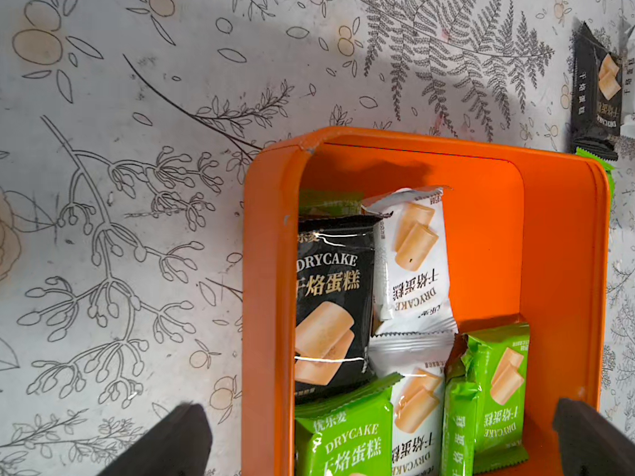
sideways offset the green cookie packet seen at x=462, y=392 vs gripper
Roughly is fine.
Answer:
For the green cookie packet seen at x=462, y=392: 2 inches to the right.
Give the along-axis distance from the fingertip plane to the shallow orange plastic storage box seen at x=525, y=199. Roughly is fine.
Answer:
Still 7 inches.
What left-right shift would put the TCP in line with the shallow orange plastic storage box seen at x=525, y=199? Roughly is fine.
Answer:
Around 4 inches to the right.
Teleop check — nudging the hand 1 inch forward, would it still be short of the green cookie packet seen at x=462, y=392?
Answer:
Yes.
